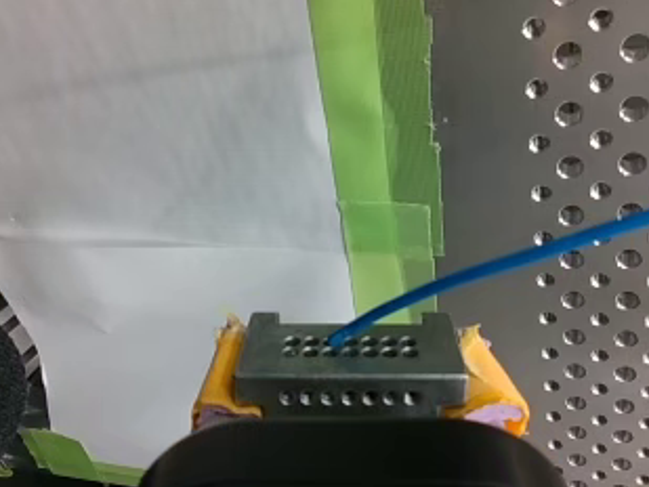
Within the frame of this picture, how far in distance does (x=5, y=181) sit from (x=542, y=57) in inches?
11.50

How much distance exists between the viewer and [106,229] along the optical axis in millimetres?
346

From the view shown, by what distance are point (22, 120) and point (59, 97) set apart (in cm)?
3.4

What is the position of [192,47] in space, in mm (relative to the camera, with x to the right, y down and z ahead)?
(-52, -78, 256)

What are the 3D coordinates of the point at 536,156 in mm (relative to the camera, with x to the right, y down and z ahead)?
(77, -32, 229)

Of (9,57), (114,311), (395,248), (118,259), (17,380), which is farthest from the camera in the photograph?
(17,380)

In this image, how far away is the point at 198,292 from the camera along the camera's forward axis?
1.120 feet

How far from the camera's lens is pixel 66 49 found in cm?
28.5

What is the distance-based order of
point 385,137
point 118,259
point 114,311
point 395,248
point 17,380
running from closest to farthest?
point 385,137 → point 395,248 → point 118,259 → point 114,311 → point 17,380

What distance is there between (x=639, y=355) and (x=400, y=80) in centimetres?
15.3

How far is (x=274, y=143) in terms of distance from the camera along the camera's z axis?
0.869 feet

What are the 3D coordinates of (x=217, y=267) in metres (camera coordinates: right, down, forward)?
(-0.055, 0.012, 0.324)

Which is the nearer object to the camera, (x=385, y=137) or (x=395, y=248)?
(x=385, y=137)

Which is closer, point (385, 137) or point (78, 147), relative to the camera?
point (385, 137)

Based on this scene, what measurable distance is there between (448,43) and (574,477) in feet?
0.748

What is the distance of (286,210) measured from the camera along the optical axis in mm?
282

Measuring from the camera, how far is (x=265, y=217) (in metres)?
0.290

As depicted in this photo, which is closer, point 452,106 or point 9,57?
point 452,106

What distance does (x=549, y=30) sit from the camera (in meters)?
0.204

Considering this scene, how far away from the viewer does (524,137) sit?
22.6cm

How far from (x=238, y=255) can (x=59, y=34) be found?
0.124 m

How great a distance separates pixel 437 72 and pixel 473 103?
0.017 metres

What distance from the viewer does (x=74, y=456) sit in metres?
0.487
